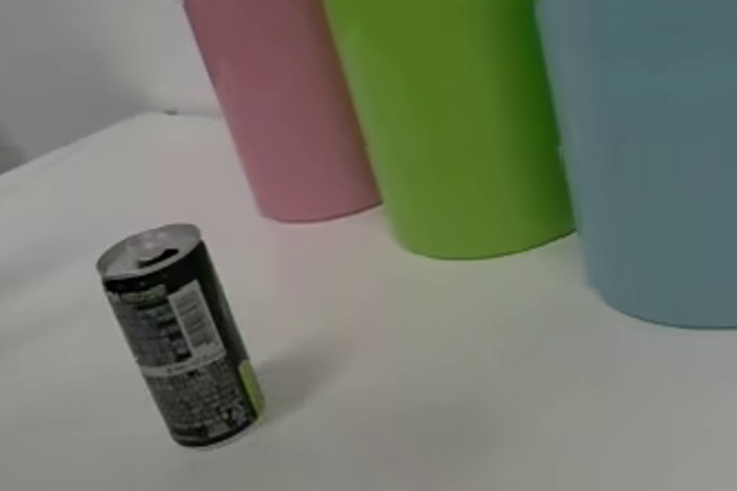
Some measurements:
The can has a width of 5.1 centimetres.
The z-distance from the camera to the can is 41.2 centimetres.
